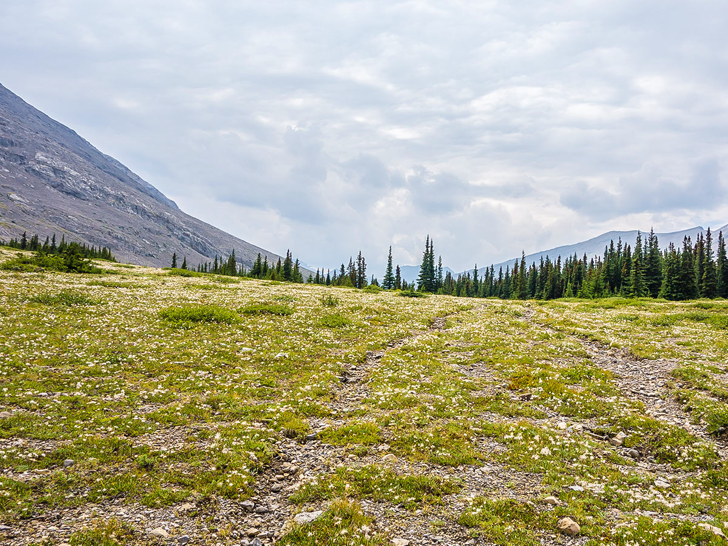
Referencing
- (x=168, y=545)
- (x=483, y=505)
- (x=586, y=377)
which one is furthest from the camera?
(x=586, y=377)

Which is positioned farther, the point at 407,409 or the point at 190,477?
the point at 407,409

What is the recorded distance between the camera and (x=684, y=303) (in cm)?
5325

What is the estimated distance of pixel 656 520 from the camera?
7.75m

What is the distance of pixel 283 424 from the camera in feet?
39.5

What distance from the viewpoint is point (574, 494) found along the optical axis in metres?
8.83

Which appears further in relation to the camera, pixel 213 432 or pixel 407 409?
pixel 407 409

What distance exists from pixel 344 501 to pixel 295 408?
17.9 ft

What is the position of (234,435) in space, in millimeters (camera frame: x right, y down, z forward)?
(-3897, 4900, 11031)

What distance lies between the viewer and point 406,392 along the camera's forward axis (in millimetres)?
15148

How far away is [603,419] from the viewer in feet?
43.3

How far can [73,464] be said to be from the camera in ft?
29.5

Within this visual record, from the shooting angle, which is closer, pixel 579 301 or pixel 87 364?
pixel 87 364

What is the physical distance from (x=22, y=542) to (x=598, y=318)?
45.9m

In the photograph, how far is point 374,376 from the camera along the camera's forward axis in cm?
1731

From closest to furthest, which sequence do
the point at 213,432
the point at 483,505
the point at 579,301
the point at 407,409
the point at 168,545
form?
the point at 168,545 < the point at 483,505 < the point at 213,432 < the point at 407,409 < the point at 579,301

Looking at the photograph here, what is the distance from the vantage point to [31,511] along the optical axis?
7.36 m

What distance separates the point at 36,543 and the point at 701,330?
41.1 metres

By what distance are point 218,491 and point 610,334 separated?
30411mm

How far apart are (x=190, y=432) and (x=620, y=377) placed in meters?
19.3

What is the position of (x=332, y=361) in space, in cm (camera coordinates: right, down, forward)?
(-168, 467, 1939)

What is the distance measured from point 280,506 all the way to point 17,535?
188 inches

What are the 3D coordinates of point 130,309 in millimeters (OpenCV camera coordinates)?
(-17310, 2672, 27141)
